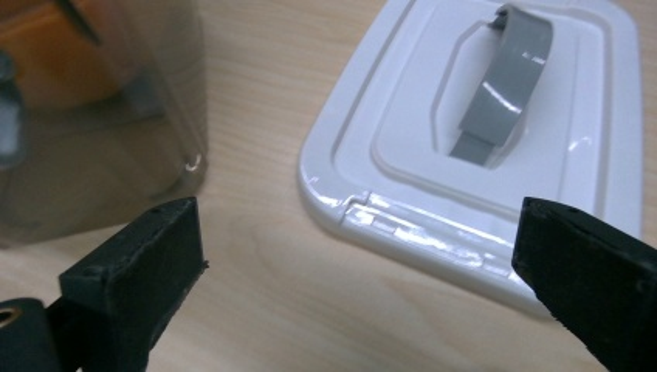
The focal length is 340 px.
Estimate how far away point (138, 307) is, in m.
0.063
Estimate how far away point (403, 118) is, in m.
0.209
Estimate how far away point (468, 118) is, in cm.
17.8
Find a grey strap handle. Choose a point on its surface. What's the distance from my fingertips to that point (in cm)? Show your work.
Where the fingertips would meet: pixel (354, 205), depth ≈ 11.2 cm
Grey strap handle: pixel (502, 86), depth ≈ 17.0 cm
Ahead = object depth - fingertip depth = 17.0 - 11.2 = 5.8 cm
Right of the fingertips ≈ 8.0 cm
Down from the fingertips ≈ -5.7 cm
Distance = √(ahead² + right² + down²) = √(5.8² + 8.0² + (-5.7)²) = 11.4 cm
